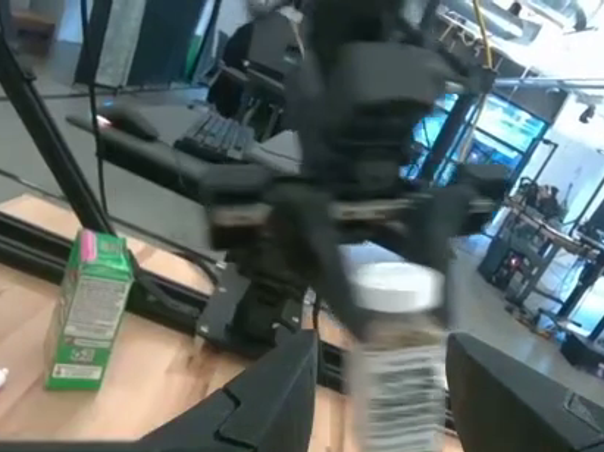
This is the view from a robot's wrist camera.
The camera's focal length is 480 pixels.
Q: How much does the wrist need to advance for the fingertips to be even with the green box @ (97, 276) in cm? Reply in plain English.
A: Approximately 24.5 centimeters.
Q: Align with the green box: left or right? Reply in plain English.
A: Should be left.
